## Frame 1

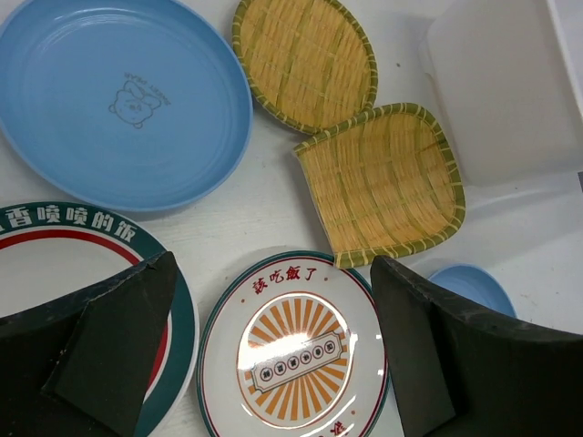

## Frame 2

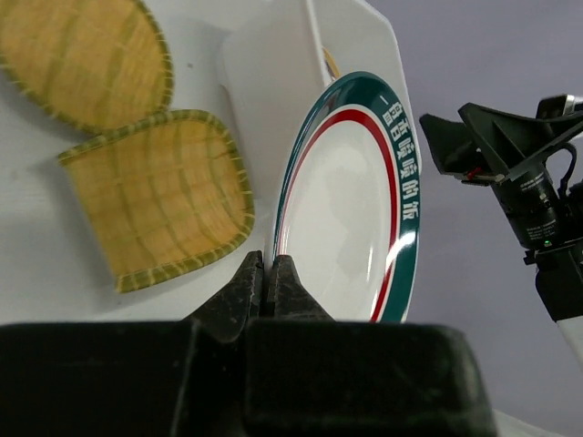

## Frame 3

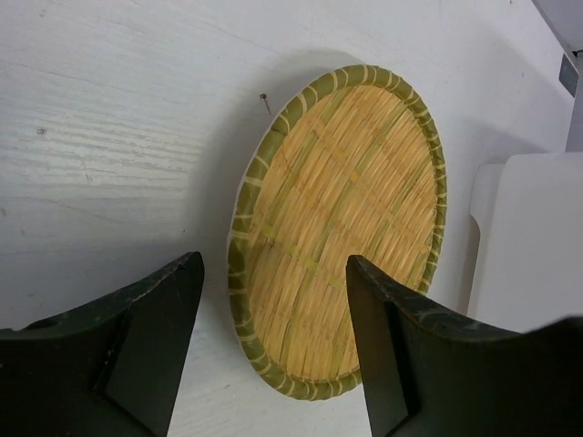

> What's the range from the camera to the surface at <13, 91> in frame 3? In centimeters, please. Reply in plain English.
I'd say 10.3 centimetres.
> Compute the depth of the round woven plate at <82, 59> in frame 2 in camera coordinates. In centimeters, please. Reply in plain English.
It's about 32.9 centimetres away.
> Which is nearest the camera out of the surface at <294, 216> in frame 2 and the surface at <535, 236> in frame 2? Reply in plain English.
The surface at <294, 216> in frame 2 is nearer.
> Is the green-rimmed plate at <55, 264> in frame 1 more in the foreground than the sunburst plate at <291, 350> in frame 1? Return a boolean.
True
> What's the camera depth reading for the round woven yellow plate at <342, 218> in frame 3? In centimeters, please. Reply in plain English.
Roughly 19.8 centimetres from the viewpoint.
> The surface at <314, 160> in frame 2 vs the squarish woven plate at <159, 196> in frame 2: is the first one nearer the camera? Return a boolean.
True
